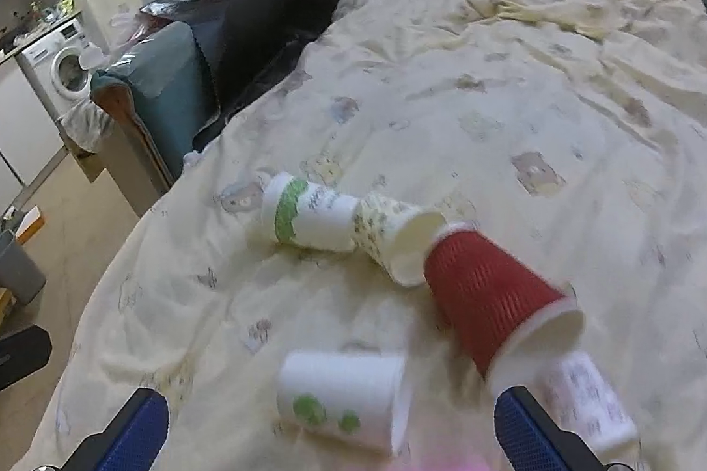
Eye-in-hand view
(1) If this image loads line by line from the bottom up, which of the patterned white cup at (396, 234) or the paper cup at (355, 398) appears on screen first?
Solution: the paper cup
(2) Suppose a camera move to centre the washing machine at (52, 66) is too large. Which side of centre will the washing machine at (52, 66) end up on, left or right?
Solution: right
(3) If each half of the frame held a separate inventory, which half's inventory, right or left, would be missing the washing machine at (52, 66)?
Solution: right
